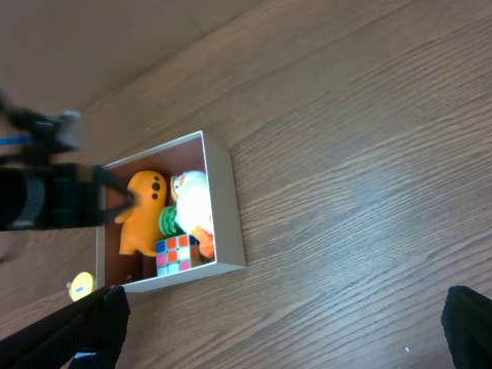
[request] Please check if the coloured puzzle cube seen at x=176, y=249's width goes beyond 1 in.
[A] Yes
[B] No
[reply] A
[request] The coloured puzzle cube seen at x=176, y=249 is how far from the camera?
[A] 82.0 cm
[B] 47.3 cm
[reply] B
